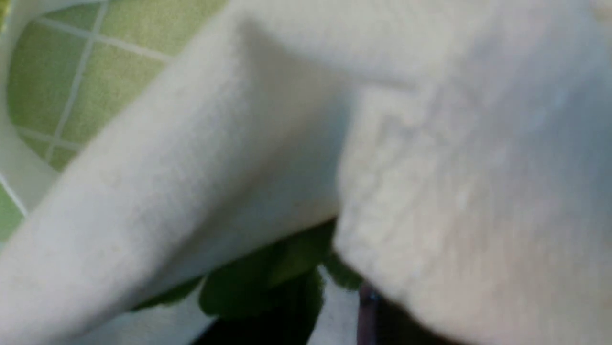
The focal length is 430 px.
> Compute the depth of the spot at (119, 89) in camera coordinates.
roughly 144 mm
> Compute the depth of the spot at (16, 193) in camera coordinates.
roughly 134 mm
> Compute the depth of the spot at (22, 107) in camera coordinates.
roughly 141 mm
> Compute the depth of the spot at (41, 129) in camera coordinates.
roughly 142 mm
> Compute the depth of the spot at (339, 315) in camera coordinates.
roughly 151 mm
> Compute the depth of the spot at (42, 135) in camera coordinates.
roughly 142 mm
